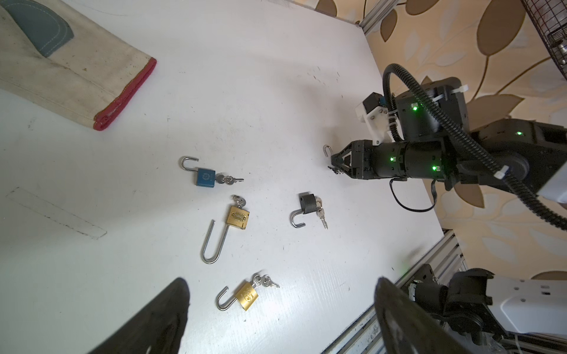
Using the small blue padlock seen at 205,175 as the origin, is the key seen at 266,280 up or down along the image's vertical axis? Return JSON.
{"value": "down"}
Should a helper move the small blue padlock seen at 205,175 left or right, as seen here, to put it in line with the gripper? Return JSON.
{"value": "right"}
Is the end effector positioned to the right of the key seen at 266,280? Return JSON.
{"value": true}
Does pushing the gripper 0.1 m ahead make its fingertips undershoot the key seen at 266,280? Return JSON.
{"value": true}
